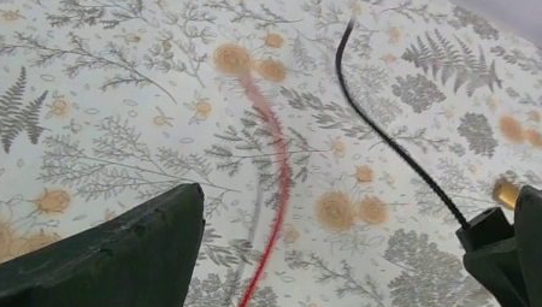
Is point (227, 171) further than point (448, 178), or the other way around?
point (448, 178)

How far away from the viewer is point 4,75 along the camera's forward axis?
0.455m

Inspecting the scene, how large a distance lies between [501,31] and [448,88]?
0.175 m

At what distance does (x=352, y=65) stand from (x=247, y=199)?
0.210 metres

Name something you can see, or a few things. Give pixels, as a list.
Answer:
- red cable (282, 187)

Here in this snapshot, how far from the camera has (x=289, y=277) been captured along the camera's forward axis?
45.1cm

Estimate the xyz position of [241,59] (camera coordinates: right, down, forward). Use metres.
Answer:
(-0.028, -0.096, 0.535)

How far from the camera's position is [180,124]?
48.3 centimetres

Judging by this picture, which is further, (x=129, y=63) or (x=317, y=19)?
(x=317, y=19)

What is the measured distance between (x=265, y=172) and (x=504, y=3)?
17.75 inches

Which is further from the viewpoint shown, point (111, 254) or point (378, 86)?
point (378, 86)

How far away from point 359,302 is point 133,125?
0.820ft

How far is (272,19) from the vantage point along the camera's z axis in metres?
0.571

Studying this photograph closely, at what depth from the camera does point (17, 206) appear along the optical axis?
0.414 meters

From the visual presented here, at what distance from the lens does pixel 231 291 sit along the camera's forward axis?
0.432 metres

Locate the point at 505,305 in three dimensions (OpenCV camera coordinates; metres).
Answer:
(0.138, 0.090, 0.290)

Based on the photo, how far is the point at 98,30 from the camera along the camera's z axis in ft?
1.637

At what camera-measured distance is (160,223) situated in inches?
4.87
